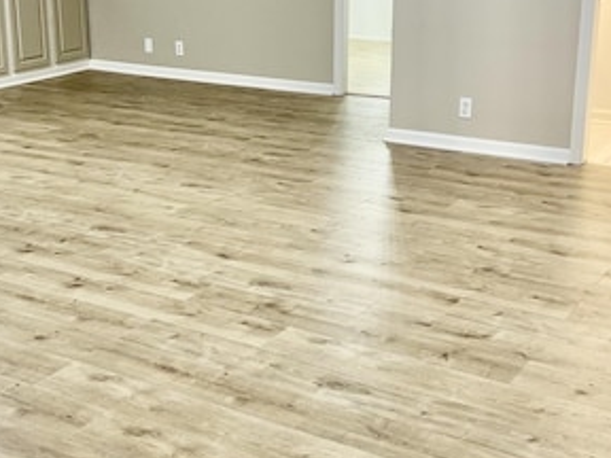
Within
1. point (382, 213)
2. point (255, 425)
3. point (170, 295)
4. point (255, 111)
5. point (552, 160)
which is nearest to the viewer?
point (255, 425)

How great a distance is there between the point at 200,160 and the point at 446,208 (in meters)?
1.54

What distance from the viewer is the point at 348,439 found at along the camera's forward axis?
2.63 metres

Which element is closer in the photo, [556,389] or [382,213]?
[556,389]

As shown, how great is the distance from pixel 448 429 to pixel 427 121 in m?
3.24

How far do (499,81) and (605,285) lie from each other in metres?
1.98

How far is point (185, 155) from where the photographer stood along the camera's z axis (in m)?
5.45

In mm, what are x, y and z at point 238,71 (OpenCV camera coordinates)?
(-543, -1281, 7449)

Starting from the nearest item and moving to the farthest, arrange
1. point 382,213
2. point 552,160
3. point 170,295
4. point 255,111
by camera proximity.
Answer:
point 170,295, point 382,213, point 552,160, point 255,111

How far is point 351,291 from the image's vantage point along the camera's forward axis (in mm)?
3602

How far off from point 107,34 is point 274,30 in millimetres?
1747

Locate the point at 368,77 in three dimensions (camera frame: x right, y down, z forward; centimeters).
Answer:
(52, -128, 783)

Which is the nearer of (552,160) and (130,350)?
(130,350)

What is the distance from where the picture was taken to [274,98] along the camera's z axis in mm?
7003

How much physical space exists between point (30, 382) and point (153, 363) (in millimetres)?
388

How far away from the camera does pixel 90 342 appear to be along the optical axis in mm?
3155

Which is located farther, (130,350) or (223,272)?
(223,272)

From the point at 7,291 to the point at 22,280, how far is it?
110mm

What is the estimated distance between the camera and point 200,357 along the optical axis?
3071mm

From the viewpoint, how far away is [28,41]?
7.51 meters

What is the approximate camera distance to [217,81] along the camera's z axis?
756cm

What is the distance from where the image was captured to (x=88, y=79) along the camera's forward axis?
304 inches

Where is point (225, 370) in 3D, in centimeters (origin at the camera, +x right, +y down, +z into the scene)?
(-26, 45, 299)
